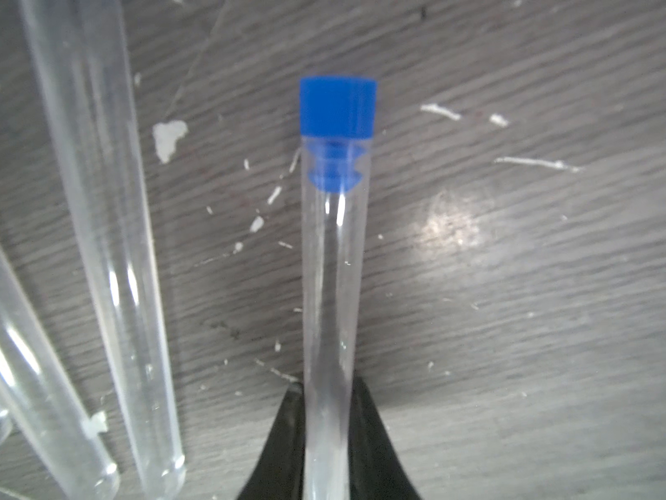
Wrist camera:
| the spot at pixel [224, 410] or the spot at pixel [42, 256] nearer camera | The spot at pixel [42, 256] |
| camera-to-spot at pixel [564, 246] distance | 8 cm |
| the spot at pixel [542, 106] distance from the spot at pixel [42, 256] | 13 cm |
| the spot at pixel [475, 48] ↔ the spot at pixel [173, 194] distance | 8 cm |
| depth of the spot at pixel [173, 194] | 7 cm |
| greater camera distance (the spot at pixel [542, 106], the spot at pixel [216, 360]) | The spot at pixel [216, 360] |
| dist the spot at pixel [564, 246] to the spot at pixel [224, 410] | 12 cm |
